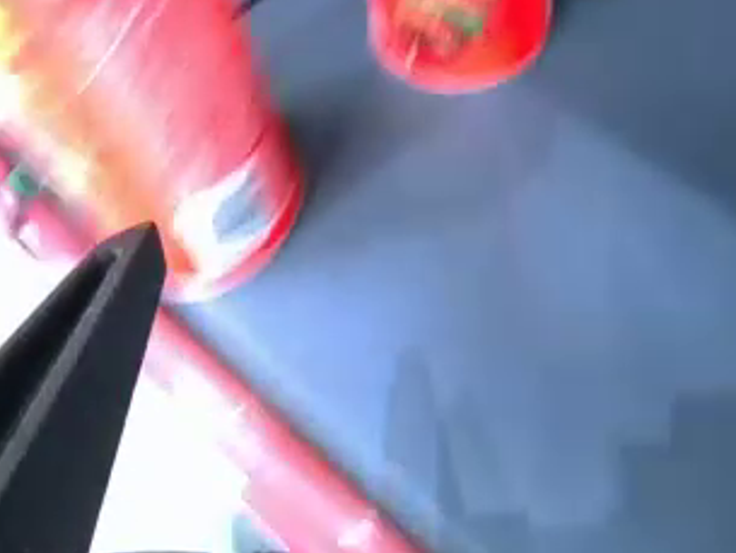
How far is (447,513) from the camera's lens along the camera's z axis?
0.703ft

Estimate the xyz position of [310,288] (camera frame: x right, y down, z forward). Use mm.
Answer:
(-18, 4, 253)

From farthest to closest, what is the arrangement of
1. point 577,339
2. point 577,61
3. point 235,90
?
point 577,61
point 577,339
point 235,90

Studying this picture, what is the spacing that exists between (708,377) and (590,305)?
0.129 ft

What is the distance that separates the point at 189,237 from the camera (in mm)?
224

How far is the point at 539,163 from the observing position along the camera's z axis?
10.49 inches

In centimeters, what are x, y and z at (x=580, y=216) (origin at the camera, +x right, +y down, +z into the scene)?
(6.9, -1.9, 25.5)

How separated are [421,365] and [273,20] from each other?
0.157 metres

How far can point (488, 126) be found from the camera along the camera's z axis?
0.906 feet

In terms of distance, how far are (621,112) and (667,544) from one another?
0.145 m

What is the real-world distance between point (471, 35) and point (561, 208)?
6.4 cm

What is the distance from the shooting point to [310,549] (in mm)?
231

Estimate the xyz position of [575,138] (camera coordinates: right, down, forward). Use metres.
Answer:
(0.071, -0.047, 0.269)

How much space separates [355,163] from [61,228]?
105 mm

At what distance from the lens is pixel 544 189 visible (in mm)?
261

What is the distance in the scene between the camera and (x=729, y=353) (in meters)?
0.227

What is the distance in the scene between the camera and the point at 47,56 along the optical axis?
15.8 cm

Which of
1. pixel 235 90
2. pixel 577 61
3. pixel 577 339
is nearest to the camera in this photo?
pixel 235 90

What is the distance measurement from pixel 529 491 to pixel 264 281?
0.104 metres

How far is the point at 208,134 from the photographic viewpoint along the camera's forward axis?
195mm

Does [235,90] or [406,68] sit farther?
[406,68]

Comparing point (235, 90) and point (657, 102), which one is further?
point (657, 102)
